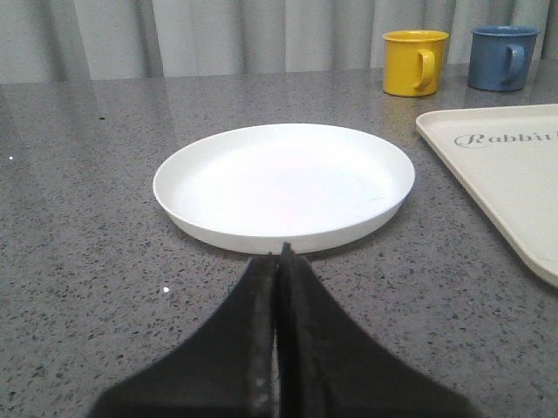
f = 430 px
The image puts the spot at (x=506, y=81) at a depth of 53.2 centimeters.
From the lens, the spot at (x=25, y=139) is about 47.1 centimeters away.
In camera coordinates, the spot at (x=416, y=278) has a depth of 22.9 centimeters.
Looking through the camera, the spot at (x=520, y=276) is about 22.6 centimeters away.
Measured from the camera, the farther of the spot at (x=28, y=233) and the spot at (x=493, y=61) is the spot at (x=493, y=61).
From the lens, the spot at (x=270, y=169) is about 36.3 centimeters away.
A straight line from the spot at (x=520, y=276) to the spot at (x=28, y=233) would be 30.3 centimeters long.
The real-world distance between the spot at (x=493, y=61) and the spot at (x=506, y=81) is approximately 3.0 centimeters.
